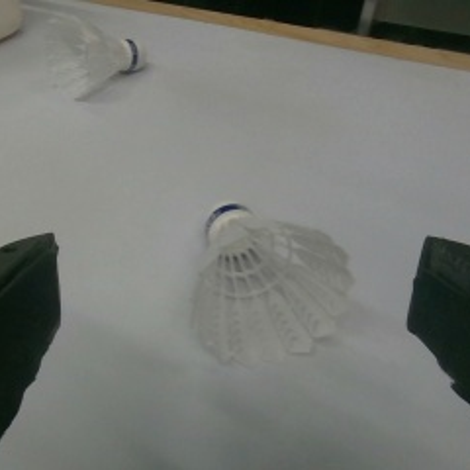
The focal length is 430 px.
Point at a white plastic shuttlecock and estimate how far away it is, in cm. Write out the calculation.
Position in the image: (277, 279)
Endpoints: (201, 278), (346, 302)
Span in pixels = √((346 - 201)² + (302 - 278)²) = 147 px
True span ≈ 6.5 cm
Depth = focal length × true span / span in pixels = 430 × 6.5 / 147 = 19.0 cm
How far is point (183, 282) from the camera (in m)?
0.209
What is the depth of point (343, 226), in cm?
23.6
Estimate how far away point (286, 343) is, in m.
0.183
